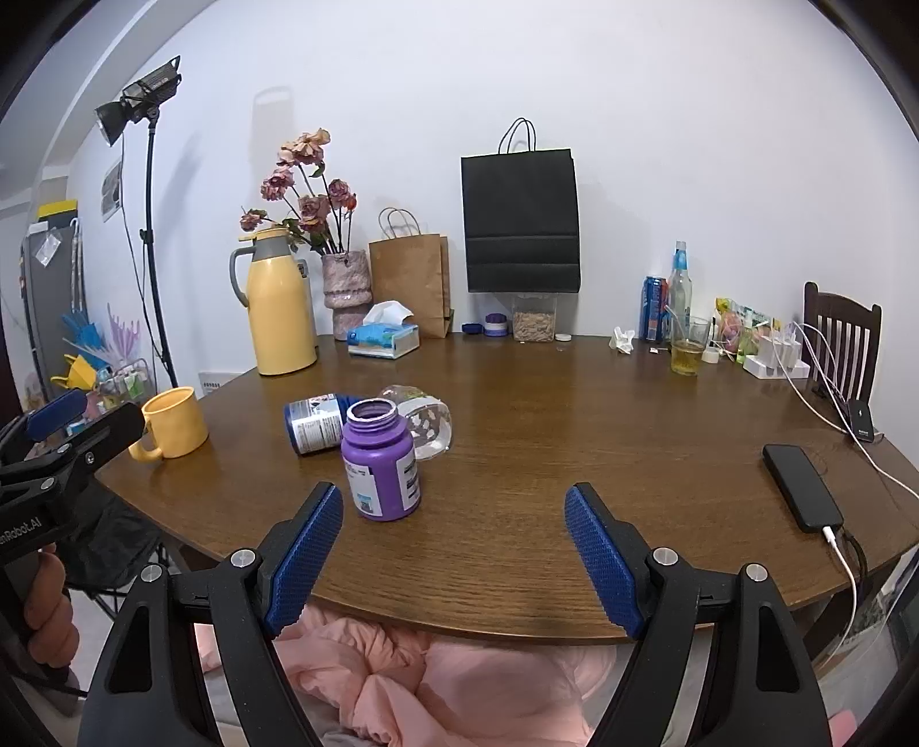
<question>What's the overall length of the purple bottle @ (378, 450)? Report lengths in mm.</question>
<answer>106 mm</answer>
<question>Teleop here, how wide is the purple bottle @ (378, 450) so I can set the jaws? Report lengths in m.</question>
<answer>0.058 m</answer>
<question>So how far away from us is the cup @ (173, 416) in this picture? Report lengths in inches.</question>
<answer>14.6 in</answer>
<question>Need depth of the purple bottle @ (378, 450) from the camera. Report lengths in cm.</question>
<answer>27.0 cm</answer>
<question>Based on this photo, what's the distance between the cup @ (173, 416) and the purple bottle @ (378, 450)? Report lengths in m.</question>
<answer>0.340 m</answer>
